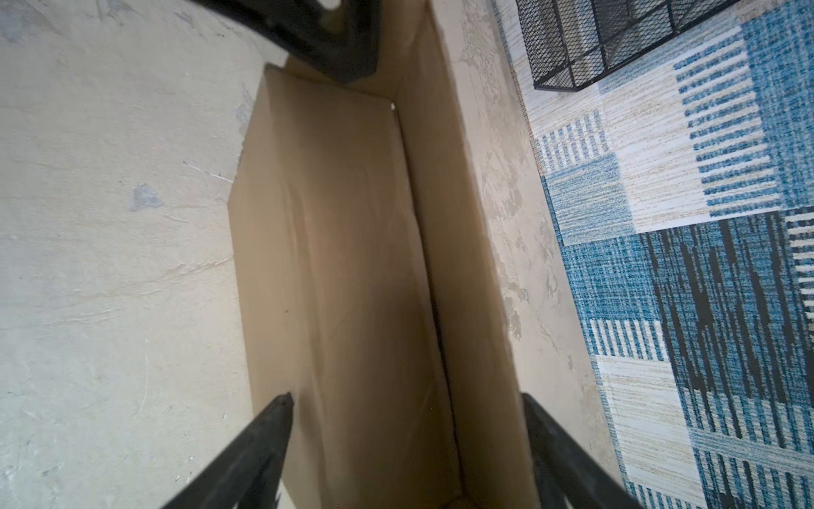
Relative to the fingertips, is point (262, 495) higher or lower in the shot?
Lower

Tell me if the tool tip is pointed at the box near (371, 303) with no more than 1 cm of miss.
No

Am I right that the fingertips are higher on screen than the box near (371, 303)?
No

